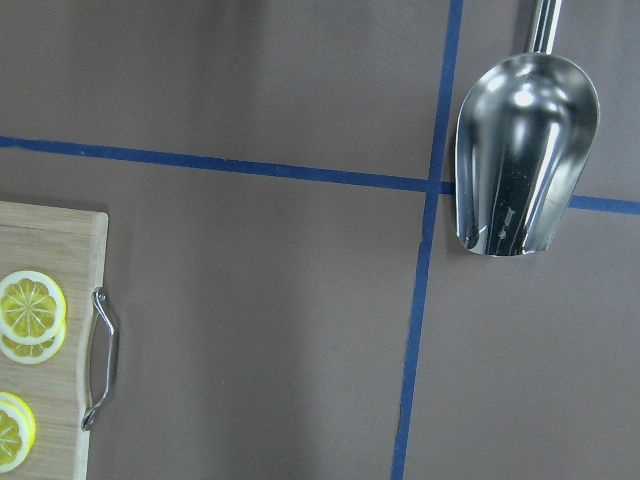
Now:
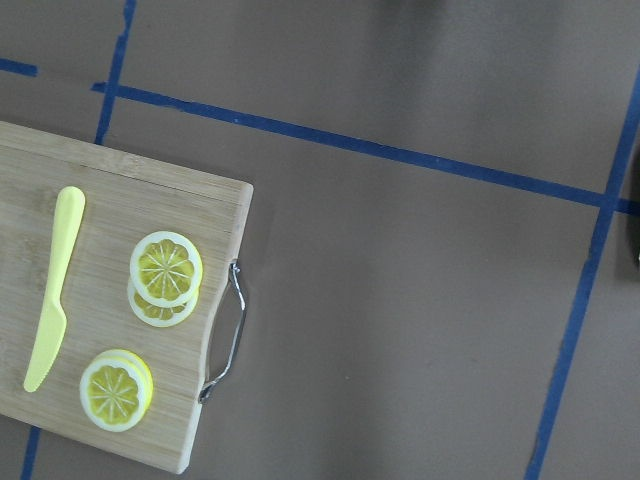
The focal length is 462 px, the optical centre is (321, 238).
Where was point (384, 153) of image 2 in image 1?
[228, 167]
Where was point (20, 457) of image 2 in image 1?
out of view
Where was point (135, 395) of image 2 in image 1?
[17, 434]
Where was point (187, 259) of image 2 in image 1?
[48, 295]
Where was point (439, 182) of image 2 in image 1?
[282, 188]
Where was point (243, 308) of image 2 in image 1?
[113, 333]
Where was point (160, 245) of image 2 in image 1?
[19, 285]
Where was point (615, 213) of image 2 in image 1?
[440, 195]
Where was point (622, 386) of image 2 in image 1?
[467, 349]
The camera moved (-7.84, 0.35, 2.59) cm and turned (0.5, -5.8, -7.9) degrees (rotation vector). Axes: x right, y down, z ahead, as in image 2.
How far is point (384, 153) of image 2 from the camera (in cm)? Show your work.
Match in image 1: (228, 167)
Lens distortion: small
Corrected for the turn = (228, 167) rotated by (-0.5, 5.8, 7.9) degrees = (286, 163)
Disparity in x = 286 - 384 = -98 px
Pixels from centre = 286 - 321 = -35 px
Depth = (focal length * move right - pixels from centre * move ahead) / disparity = (462 * (-7.84) - (-35) * 2.59) / (-98) = (-3622.08 - (-90.65)) / (-98) = -3531.43 / (-98) = 36.0 cm
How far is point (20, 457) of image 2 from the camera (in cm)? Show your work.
Match in image 1: out of view, so can't triangulate
Depth: about 40.7 cm
